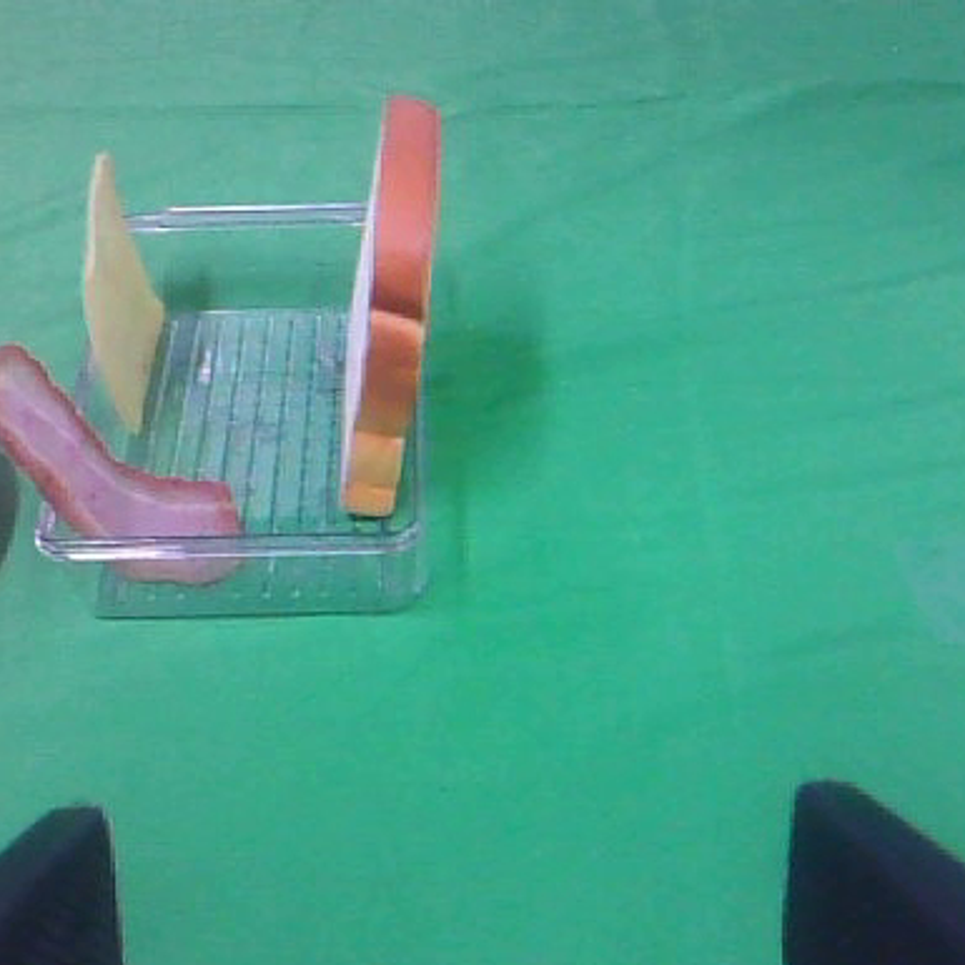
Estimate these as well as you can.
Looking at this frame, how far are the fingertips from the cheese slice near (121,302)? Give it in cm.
That's about 44.1 cm.
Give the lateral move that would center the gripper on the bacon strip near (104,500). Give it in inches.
Roughly 4.4 in left for the bacon strip near (104,500).
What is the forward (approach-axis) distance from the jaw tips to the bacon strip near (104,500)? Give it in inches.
Still 13.0 in.
